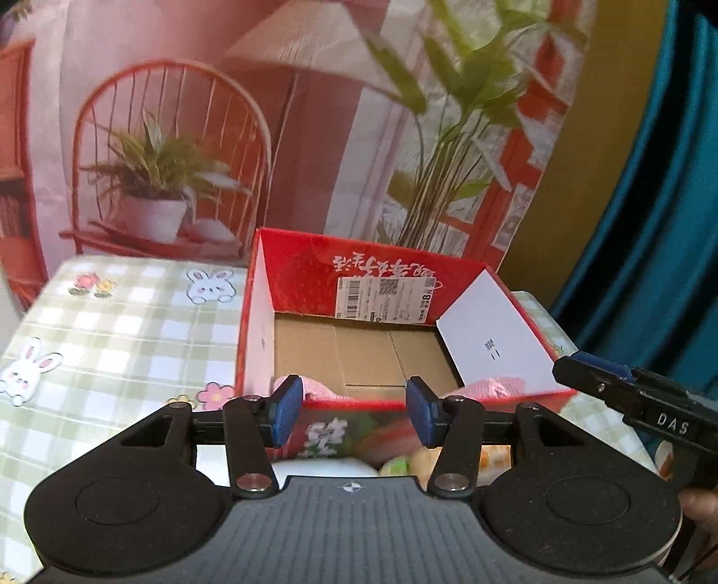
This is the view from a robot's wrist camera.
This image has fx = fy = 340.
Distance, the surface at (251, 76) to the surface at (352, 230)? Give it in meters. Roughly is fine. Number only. 0.32
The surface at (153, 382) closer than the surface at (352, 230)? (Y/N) Y
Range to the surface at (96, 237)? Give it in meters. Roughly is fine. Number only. 0.53
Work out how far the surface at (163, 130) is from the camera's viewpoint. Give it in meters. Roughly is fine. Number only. 0.44
